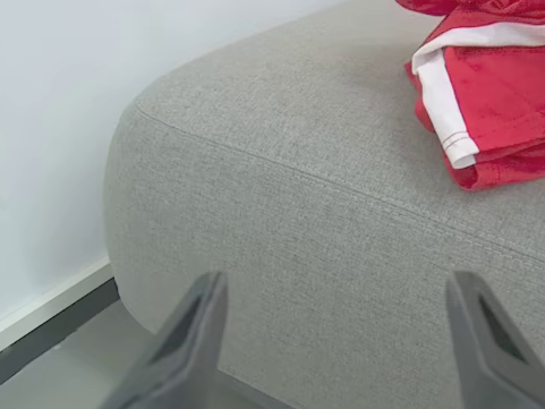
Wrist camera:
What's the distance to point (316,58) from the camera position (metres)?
0.503
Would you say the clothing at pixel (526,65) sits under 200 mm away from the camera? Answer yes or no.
no
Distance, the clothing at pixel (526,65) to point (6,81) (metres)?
0.449
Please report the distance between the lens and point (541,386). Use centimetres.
8.1
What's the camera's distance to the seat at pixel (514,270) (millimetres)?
327
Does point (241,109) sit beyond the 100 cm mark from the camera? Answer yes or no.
no
